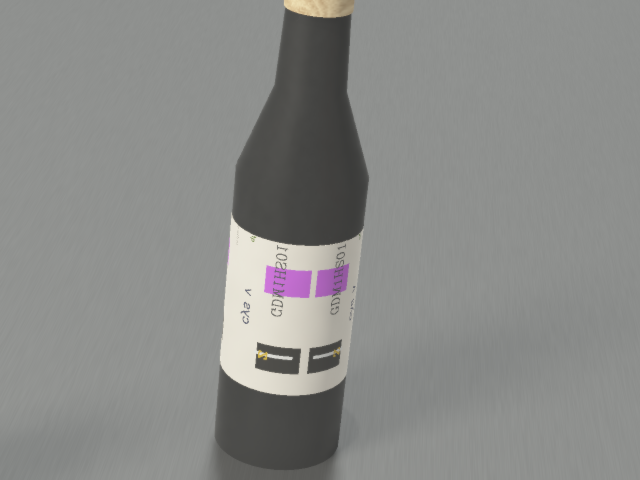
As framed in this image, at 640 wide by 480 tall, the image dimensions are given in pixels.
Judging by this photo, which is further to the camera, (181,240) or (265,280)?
(181,240)

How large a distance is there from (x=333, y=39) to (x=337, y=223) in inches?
3.18

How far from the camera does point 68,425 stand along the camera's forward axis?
0.78 metres

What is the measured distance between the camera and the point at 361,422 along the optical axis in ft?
2.66

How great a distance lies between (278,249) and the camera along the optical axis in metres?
0.72

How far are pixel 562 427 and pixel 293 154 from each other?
0.727ft

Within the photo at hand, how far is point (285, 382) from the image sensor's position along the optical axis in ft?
2.44

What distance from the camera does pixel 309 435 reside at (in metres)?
0.76

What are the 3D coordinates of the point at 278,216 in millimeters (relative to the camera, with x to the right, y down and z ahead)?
(-18, -10, 712)

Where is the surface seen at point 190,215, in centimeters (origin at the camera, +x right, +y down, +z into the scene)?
(-8.1, -1.5, 102.2)

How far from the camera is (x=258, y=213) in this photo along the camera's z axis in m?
0.72

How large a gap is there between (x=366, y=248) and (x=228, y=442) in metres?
0.26

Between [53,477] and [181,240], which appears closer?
[53,477]

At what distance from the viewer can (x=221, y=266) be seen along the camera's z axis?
0.96 m

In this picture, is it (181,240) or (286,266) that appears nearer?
(286,266)

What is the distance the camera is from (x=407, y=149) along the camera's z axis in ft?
3.82

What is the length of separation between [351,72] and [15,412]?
0.59m
